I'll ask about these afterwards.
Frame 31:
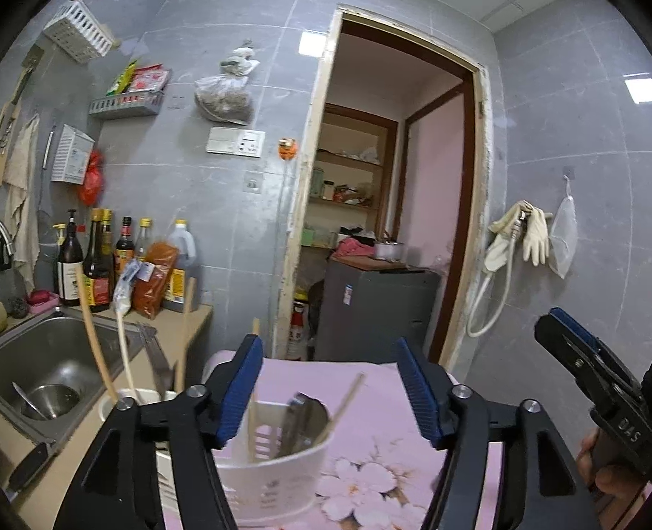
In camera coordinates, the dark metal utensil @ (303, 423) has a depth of 18.2cm.
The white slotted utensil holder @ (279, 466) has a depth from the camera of 13.4cm.
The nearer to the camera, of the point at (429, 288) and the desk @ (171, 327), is the desk @ (171, 327).
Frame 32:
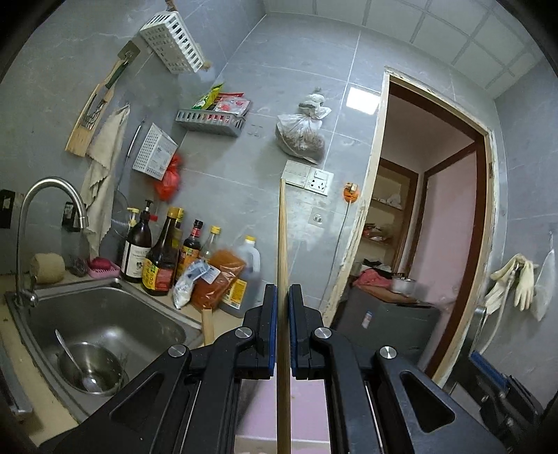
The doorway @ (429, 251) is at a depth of 139.8cm.
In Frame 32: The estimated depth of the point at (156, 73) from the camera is 44.4cm.
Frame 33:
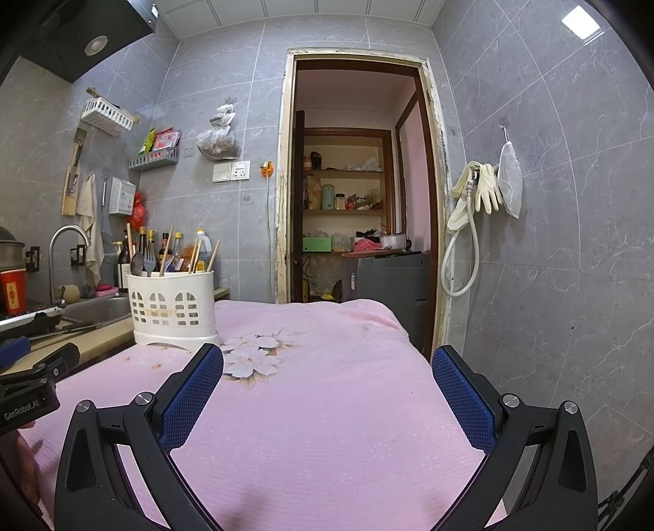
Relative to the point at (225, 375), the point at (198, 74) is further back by 62.8cm.
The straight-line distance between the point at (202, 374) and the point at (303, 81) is 226.8cm.
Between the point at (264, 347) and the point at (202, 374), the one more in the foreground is the point at (202, 374).
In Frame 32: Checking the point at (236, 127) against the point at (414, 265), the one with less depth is the point at (236, 127).
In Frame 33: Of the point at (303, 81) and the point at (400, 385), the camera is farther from the point at (303, 81).
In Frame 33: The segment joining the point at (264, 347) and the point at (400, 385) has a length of 22.5cm.
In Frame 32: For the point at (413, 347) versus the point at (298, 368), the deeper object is the point at (413, 347).
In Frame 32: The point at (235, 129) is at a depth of 68.4cm.
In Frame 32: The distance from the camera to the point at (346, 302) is 146.2cm.
